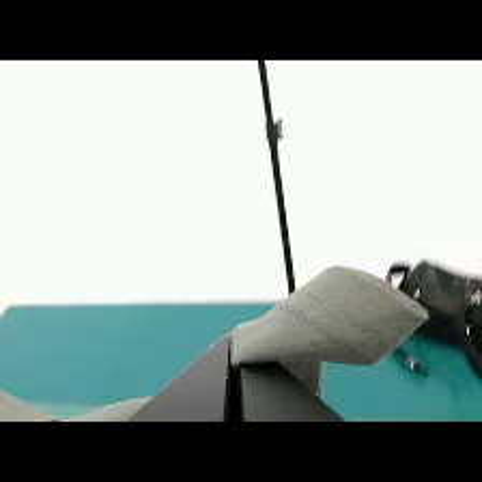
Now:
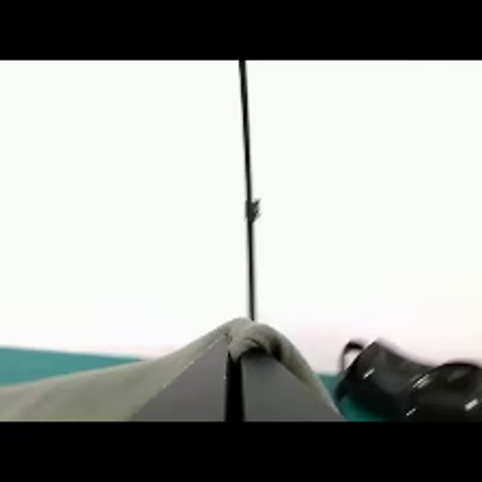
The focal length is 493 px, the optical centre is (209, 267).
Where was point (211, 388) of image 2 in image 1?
on the gripper
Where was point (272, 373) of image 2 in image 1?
on the gripper
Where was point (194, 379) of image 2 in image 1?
on the gripper
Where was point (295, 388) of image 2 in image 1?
on the gripper
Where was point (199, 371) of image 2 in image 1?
on the gripper
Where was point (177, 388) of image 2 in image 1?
on the gripper
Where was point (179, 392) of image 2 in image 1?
on the gripper
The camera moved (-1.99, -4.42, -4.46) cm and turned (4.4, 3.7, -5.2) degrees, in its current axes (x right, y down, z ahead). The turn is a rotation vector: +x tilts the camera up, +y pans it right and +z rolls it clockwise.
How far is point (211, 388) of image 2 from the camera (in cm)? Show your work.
Match in image 1: it moves with the camera, so can't triangulate
Depth ≈ 12.3 cm
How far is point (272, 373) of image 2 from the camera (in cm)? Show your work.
Match in image 1: it moves with the camera, so can't triangulate
Depth ≈ 13.2 cm
